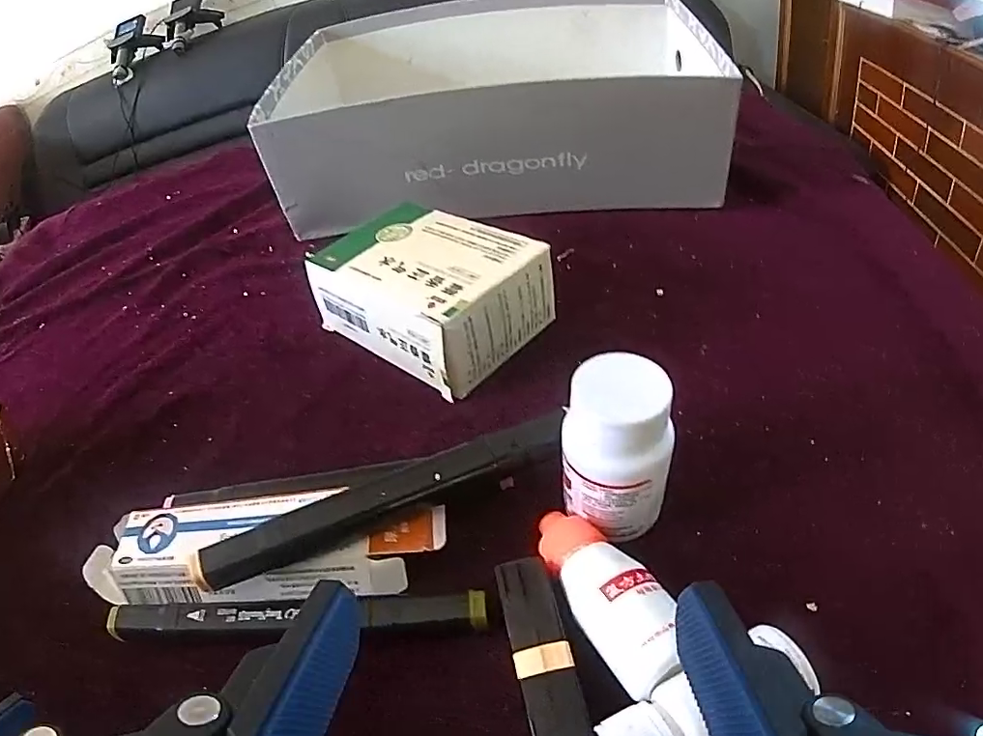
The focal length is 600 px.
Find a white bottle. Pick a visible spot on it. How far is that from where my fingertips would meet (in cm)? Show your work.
Where the fingertips would meet: pixel (518, 605), depth ~ 12.9 cm
White bottle: pixel (617, 430), depth ~ 16.5 cm
Ahead = object depth - fingertip depth = 16.5 - 12.9 = 3.6 cm
Right of the fingertips ~ 2.8 cm
Down from the fingertips ~ -4.0 cm
Distance = sqrt(ahead**2 + right**2 + down**2) = sqrt(3.6**2 + 2.8**2 + (-4.0)**2) = 6.1 cm
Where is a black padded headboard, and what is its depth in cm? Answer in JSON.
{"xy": [101, 133], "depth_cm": 107.9}
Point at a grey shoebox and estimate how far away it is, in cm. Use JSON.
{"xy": [531, 102], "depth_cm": 28.4}
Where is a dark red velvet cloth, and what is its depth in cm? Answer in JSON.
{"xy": [884, 486], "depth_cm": 20.3}
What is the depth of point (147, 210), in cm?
47.1
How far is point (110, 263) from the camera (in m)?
0.41
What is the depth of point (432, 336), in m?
0.23
